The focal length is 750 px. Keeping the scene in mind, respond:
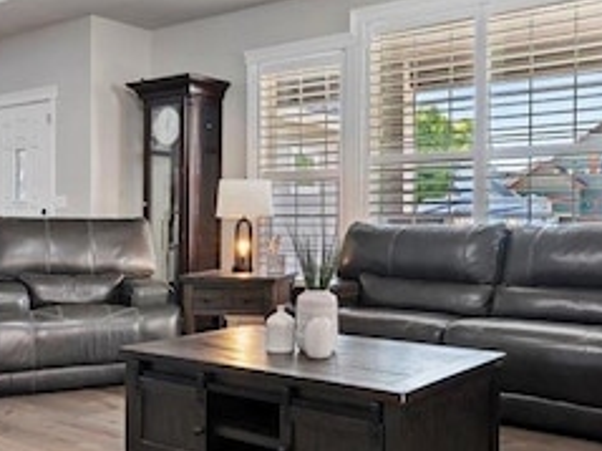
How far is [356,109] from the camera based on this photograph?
5235mm

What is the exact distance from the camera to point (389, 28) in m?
5.08

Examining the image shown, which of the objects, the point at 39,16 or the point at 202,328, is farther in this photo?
the point at 39,16

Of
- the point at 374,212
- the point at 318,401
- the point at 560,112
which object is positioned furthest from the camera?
the point at 374,212

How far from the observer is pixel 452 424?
2.50m

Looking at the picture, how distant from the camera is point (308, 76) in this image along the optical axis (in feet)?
18.1

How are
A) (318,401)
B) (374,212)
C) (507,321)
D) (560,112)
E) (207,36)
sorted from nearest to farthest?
(318,401) < (507,321) < (560,112) < (374,212) < (207,36)

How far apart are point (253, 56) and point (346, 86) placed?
0.92m

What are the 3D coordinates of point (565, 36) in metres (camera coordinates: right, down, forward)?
(1.57, -1.12, 4.35)

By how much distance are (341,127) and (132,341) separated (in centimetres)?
208

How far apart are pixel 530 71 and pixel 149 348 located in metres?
2.89

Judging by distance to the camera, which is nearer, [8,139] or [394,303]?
[394,303]

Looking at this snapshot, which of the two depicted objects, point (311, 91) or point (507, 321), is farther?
point (311, 91)

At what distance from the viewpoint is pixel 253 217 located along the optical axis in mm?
5068

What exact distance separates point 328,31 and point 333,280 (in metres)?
1.89

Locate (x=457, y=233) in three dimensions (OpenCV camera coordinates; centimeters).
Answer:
(92, 4, 436)

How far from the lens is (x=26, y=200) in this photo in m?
6.88

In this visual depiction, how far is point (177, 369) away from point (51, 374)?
1650 millimetres

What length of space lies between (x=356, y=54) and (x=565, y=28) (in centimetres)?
147

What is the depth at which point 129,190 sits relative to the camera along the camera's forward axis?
6.52m

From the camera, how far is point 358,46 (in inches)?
205

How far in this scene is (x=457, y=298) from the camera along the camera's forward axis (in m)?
4.12

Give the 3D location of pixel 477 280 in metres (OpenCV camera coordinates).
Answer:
(0.99, 0.30, 4.17)
